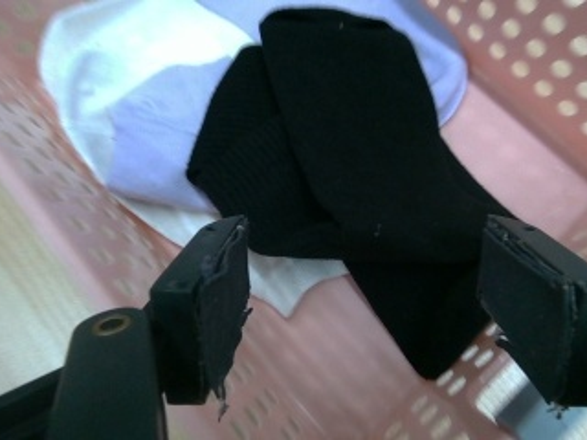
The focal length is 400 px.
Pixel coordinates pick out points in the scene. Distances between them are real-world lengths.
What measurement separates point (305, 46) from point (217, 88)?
50 millimetres

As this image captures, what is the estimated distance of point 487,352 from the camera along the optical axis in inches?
5.91

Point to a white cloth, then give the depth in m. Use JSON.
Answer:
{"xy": [94, 55], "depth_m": 0.214}

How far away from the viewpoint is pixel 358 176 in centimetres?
18.3

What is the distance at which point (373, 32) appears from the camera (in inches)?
8.00

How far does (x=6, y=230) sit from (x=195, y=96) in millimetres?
126

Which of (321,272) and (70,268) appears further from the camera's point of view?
(321,272)

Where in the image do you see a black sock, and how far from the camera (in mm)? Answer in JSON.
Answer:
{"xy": [354, 175], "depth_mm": 183}

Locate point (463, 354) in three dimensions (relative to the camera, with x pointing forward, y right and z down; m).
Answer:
(0.165, 0.073, 0.058)

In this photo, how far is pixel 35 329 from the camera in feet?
0.708

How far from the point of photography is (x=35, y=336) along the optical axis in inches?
8.46

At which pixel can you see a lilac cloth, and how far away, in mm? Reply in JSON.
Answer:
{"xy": [149, 149], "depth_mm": 198}

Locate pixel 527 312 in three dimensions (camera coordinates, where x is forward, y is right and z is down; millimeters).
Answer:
(75, 47, 18)

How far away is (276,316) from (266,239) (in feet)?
0.134

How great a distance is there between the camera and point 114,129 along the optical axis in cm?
20.2

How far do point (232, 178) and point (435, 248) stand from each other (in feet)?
0.320

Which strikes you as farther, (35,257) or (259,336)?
(35,257)

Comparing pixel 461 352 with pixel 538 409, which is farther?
pixel 461 352

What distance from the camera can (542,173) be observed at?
0.196 metres

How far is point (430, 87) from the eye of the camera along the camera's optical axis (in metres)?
0.208
